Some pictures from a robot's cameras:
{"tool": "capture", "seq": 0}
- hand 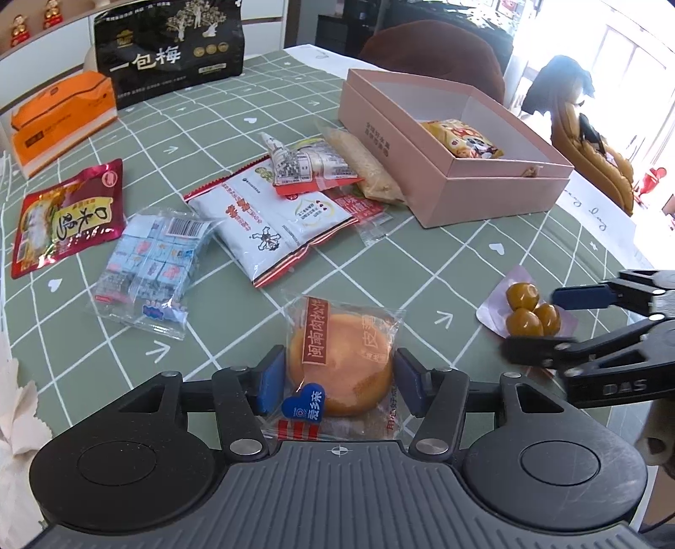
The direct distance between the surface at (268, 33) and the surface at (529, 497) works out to 157.6cm.
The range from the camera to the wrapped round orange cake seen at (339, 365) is 14.1cm.
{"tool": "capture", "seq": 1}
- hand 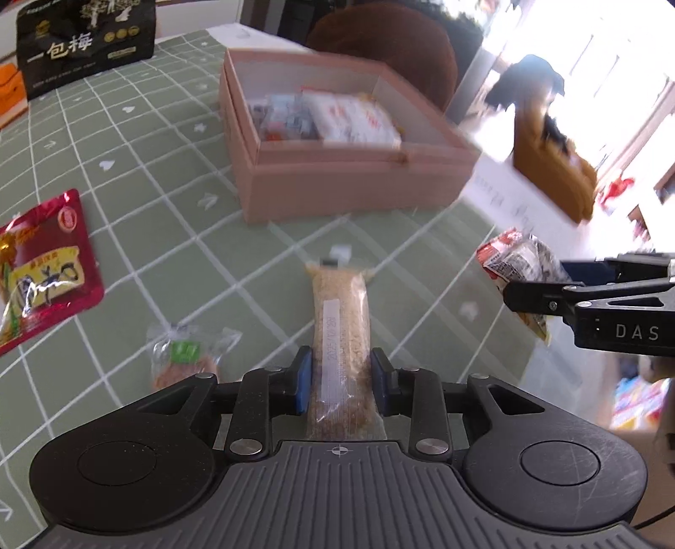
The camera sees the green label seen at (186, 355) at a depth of 15.8cm.
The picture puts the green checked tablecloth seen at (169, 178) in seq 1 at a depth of 22.4cm.
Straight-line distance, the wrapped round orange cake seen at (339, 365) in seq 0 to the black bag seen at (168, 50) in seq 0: 50.3cm.
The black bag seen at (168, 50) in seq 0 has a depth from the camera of 33.3cm.
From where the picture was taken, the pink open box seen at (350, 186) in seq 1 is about 22.4cm away.
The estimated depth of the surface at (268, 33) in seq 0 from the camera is 107.5cm.
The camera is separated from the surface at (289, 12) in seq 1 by 163.7cm.
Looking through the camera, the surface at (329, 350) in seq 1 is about 14.6cm away.
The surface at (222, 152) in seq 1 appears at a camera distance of 25.7cm.
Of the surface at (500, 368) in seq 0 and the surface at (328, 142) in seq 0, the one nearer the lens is the surface at (500, 368) in seq 0.
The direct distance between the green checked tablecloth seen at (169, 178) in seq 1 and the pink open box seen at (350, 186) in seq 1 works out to 14.9cm.
